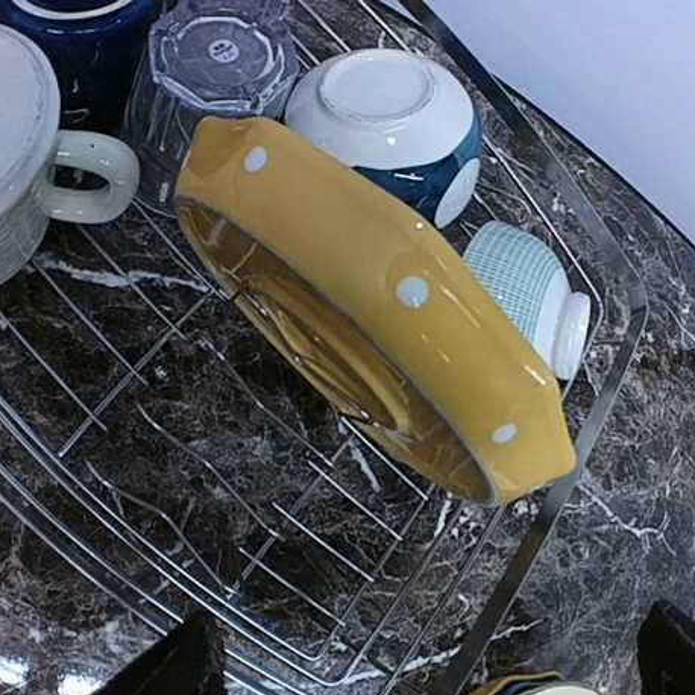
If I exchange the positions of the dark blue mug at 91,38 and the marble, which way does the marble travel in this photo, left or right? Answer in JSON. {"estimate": "left"}
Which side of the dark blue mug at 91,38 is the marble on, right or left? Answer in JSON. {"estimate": "right"}
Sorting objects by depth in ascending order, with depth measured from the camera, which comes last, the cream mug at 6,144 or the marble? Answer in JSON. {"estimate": "the marble"}
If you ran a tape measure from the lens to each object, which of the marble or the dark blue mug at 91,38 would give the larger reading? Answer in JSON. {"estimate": "the marble"}
